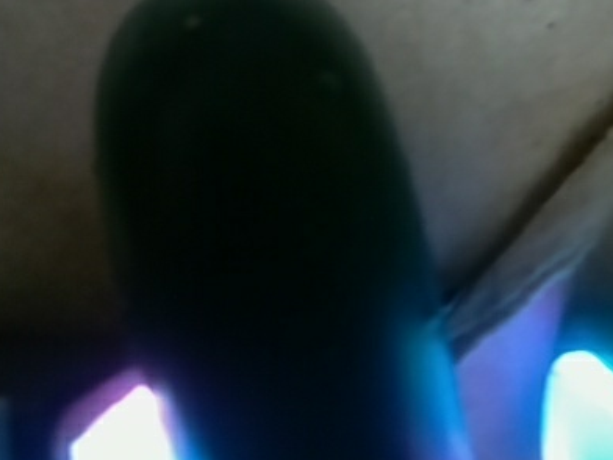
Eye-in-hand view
viewer distance to the surface at 444,298: 0.060m
camera range to the surface at 457,380: 0.065m
depth reading for the surface at 2,326: 0.062m
